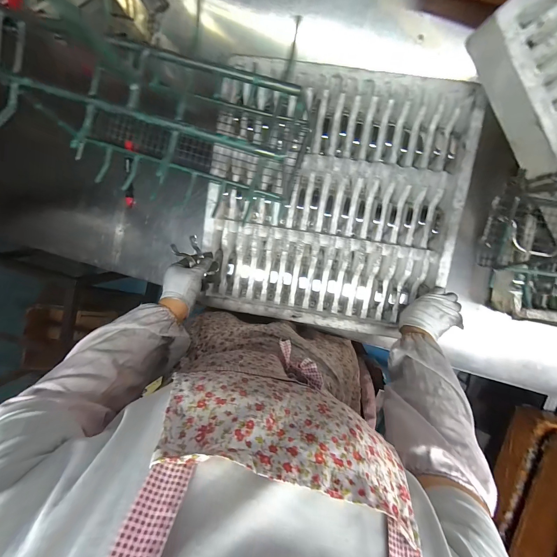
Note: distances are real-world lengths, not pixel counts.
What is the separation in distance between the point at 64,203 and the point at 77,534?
79.8 cm

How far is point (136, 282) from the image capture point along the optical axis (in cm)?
105.9

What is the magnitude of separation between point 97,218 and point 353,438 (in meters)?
0.780

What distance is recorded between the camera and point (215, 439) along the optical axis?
7.69 inches

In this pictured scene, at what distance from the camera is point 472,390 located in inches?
41.43

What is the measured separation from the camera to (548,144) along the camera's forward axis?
0.450 meters

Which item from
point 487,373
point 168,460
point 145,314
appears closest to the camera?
point 168,460

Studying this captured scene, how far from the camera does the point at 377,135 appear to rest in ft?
1.971

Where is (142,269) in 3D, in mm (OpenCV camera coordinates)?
(-360, -23, 727)

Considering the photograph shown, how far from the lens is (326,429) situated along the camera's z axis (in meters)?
0.225

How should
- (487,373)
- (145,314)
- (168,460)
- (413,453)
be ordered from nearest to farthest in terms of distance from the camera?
(168,460) < (413,453) < (145,314) < (487,373)

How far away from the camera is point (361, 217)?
0.622m

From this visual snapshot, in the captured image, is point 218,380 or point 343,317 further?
point 343,317

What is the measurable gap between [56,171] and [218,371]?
774mm

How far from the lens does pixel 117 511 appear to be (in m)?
0.155

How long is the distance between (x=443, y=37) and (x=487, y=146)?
259 millimetres

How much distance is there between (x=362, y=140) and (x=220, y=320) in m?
0.491

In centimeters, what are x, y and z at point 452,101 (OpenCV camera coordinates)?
(35.4, -36.1, 56.0)

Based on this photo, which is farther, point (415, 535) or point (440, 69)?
point (440, 69)

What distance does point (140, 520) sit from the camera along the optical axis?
0.493 feet

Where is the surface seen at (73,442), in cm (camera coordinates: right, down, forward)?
(-14.2, 11.4, 19.0)

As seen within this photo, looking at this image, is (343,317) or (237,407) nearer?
(237,407)

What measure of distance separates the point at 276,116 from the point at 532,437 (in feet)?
3.048
